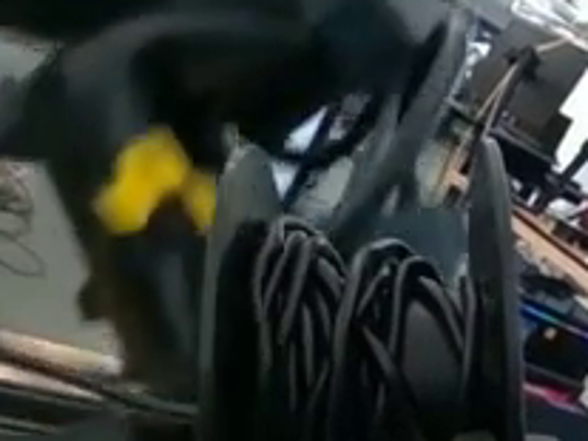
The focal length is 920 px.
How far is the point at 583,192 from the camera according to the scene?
11.687 ft

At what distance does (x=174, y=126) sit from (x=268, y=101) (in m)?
0.03

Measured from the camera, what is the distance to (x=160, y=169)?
0.27 metres

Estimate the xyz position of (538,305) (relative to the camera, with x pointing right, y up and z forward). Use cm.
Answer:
(92.9, -32.0, 338.2)

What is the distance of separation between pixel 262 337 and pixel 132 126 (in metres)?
0.15

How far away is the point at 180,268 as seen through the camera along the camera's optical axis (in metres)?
0.26

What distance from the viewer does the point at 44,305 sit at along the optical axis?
2814 mm

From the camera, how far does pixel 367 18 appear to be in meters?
0.25

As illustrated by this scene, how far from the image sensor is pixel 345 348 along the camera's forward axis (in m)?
0.13

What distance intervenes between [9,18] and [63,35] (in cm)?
2.0

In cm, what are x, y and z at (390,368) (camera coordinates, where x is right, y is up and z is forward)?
(1.4, -2.1, 12.8)

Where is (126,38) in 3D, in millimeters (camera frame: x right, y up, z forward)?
(-46, 51, 278)

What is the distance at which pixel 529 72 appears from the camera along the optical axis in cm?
375.4

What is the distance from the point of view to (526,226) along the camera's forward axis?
11.216ft

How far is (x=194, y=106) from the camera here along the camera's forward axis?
273 mm
